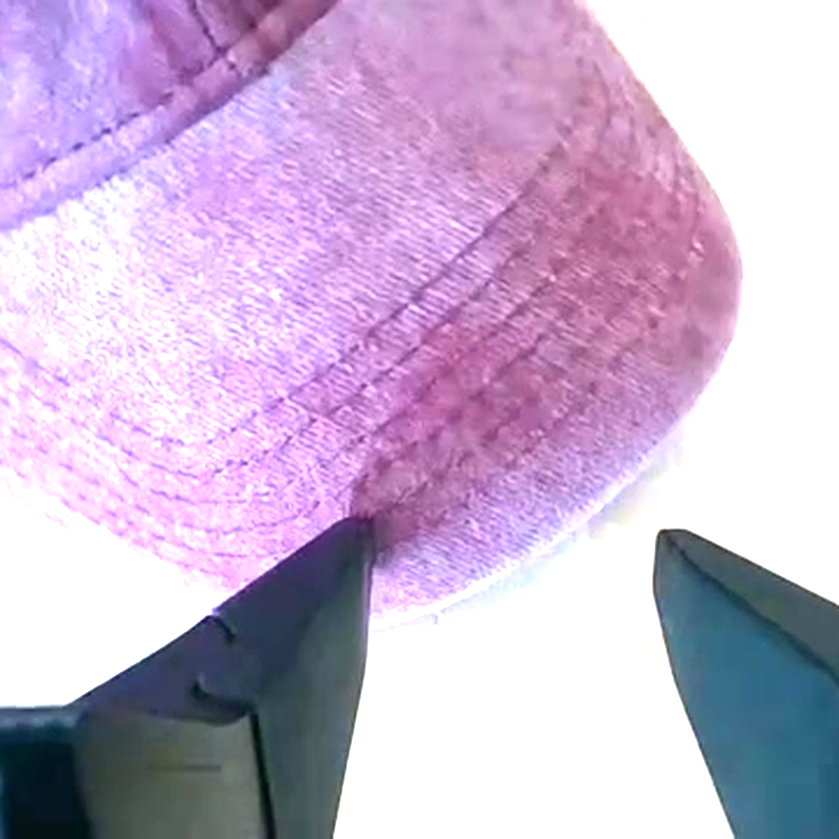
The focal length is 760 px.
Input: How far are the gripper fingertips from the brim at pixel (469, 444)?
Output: 19 mm.
